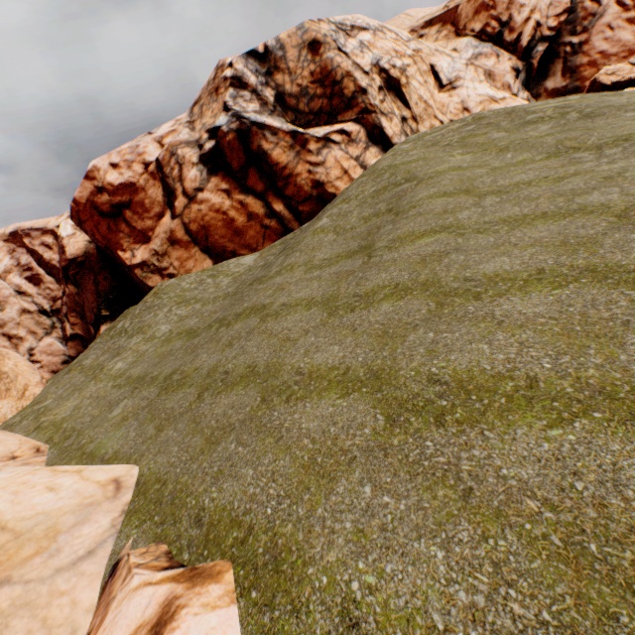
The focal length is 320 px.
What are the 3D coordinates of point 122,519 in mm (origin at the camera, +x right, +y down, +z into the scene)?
(-3773, 3908, 6145)

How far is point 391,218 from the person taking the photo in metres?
12.7

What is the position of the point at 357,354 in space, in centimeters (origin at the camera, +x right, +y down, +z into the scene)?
(82, 76, 651)

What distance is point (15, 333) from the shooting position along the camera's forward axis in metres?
44.8

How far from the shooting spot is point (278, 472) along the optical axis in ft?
15.8

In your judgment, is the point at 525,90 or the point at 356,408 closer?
the point at 356,408

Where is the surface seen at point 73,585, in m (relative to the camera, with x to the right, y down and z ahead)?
(-3.81, 4.19, 4.96)

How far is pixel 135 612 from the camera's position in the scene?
3559 mm

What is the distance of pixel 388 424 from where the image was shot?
15.3ft

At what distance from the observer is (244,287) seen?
1762 cm

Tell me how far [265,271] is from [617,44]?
46.2 m

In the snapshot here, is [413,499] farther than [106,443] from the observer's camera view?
No

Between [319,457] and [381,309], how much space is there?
13.3 feet

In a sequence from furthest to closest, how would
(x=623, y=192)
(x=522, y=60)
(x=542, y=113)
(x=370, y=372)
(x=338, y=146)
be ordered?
1. (x=522, y=60)
2. (x=338, y=146)
3. (x=542, y=113)
4. (x=623, y=192)
5. (x=370, y=372)

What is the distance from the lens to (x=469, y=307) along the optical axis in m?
6.13

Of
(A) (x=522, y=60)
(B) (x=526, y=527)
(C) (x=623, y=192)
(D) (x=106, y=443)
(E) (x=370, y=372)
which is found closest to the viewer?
(B) (x=526, y=527)

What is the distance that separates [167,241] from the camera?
2406 centimetres

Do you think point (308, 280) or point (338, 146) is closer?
point (308, 280)

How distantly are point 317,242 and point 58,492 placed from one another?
12.4 meters

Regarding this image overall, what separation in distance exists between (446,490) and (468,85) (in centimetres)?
3822

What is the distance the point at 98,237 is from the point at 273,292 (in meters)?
22.8

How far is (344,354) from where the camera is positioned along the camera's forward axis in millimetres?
6734

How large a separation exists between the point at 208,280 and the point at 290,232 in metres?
6.83
